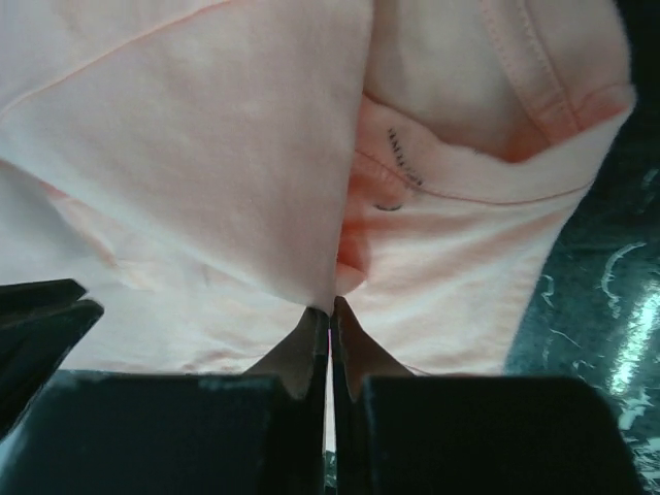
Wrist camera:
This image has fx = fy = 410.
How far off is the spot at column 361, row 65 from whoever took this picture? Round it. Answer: 0.13m
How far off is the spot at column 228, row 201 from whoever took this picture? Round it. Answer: 0.19m
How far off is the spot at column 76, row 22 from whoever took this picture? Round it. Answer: 0.16m
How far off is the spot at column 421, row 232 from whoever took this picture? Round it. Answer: 0.17m
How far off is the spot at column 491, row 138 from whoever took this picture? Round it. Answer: 0.14m
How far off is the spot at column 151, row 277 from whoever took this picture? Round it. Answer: 0.25m
